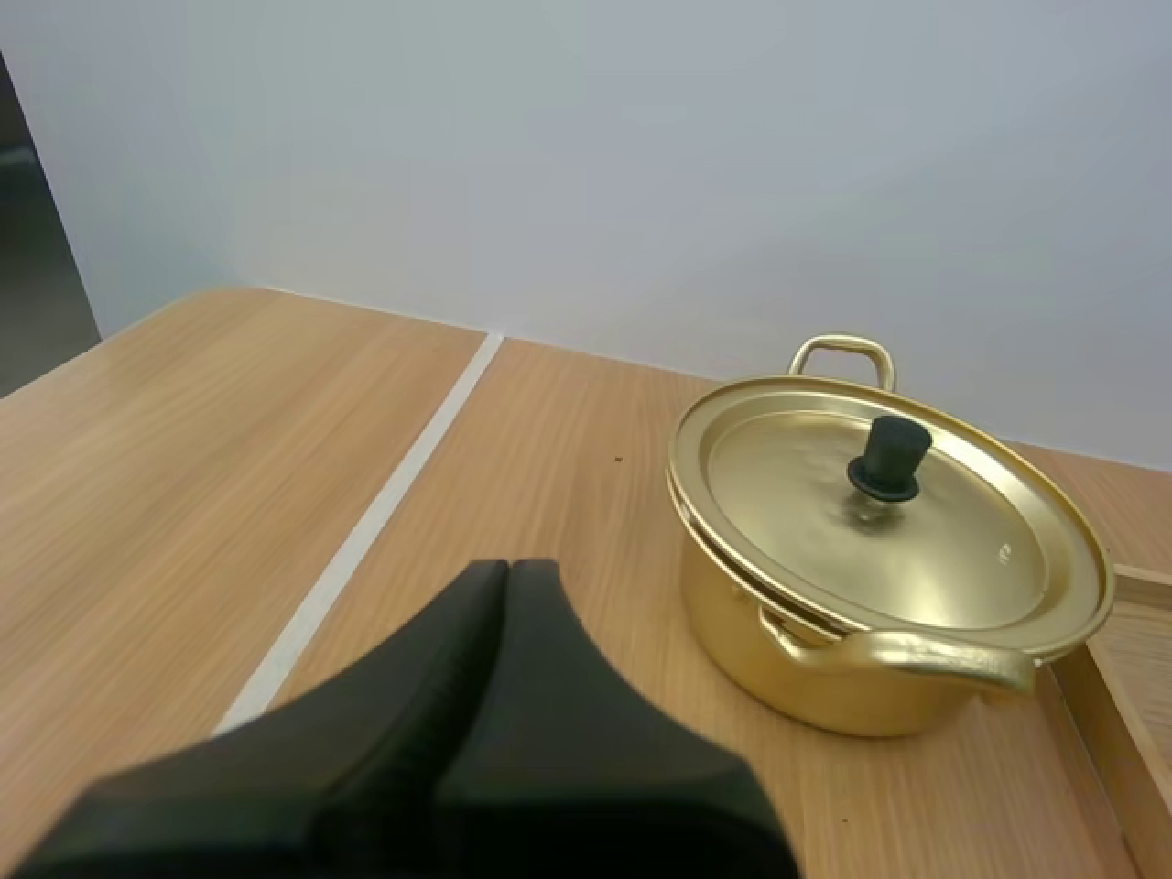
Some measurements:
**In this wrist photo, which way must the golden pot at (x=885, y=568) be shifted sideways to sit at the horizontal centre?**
left

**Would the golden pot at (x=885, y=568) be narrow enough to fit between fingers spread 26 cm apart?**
yes

